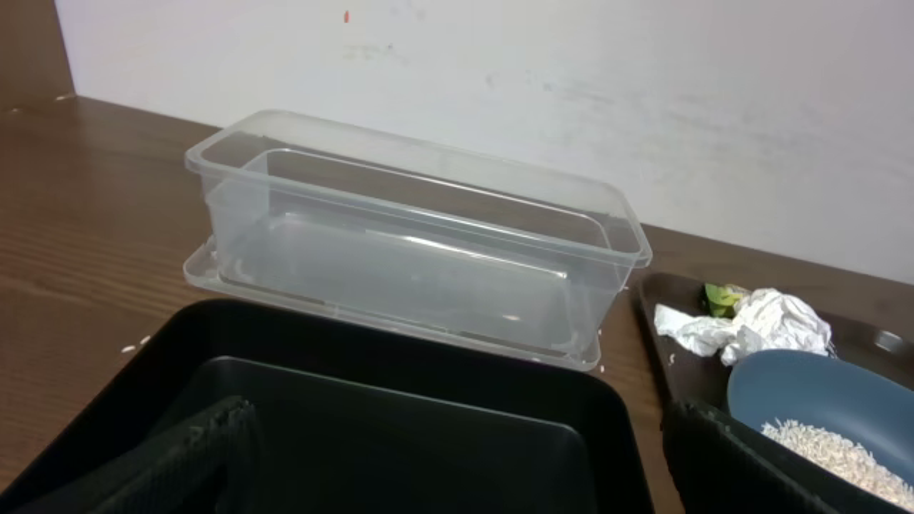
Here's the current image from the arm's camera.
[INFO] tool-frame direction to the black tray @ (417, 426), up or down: Down.
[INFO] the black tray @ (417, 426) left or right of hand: Left.
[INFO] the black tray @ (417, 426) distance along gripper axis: 14 cm.
